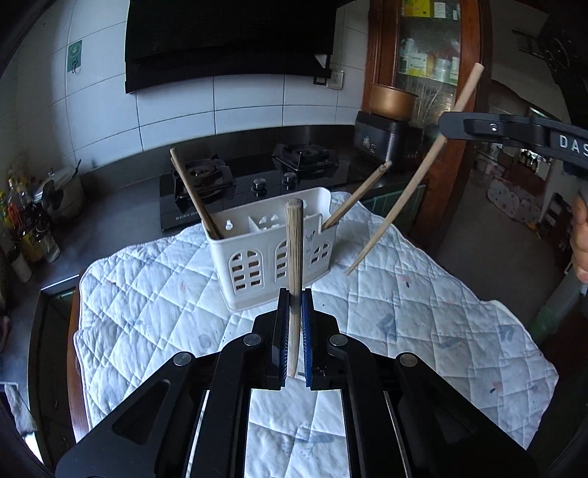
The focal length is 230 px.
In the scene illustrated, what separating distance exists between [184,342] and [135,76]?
86.8cm

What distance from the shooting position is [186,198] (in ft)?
2.090

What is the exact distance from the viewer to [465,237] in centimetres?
194.1

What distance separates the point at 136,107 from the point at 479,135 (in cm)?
100.7

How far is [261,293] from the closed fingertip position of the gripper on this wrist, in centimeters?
21.2

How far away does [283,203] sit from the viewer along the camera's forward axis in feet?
1.099

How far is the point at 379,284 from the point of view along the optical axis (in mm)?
385

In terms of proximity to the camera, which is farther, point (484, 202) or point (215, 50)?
point (484, 202)

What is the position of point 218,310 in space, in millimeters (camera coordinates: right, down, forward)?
(-122, 114, 327)

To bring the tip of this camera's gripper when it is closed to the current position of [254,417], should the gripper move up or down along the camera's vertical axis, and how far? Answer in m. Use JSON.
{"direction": "down", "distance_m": 0.179}

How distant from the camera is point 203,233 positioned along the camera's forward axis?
1.534 ft

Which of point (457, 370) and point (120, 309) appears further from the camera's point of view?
point (120, 309)

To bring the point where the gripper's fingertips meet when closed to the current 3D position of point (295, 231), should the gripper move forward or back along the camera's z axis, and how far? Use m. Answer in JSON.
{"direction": "back", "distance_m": 0.027}

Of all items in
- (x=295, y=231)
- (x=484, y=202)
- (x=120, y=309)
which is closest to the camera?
(x=295, y=231)

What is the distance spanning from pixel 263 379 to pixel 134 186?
94.6 cm

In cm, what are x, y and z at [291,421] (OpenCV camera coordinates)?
(-0.6, 21.7, 20.4)

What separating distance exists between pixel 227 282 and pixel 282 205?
13.7 cm

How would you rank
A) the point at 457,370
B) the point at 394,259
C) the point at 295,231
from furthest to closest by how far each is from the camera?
the point at 394,259 → the point at 457,370 → the point at 295,231

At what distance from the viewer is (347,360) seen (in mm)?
69

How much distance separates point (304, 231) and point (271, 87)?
2.892ft

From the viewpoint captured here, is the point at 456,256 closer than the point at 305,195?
No

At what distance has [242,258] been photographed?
0.896ft

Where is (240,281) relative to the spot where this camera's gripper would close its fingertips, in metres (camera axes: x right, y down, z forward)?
(-0.076, 0.024, 0.168)

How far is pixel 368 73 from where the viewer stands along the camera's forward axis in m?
1.002

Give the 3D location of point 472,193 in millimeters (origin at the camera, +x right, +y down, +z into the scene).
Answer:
(3008, -765, 2971)

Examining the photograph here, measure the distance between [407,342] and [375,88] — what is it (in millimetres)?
972

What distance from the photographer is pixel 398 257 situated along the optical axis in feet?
1.459
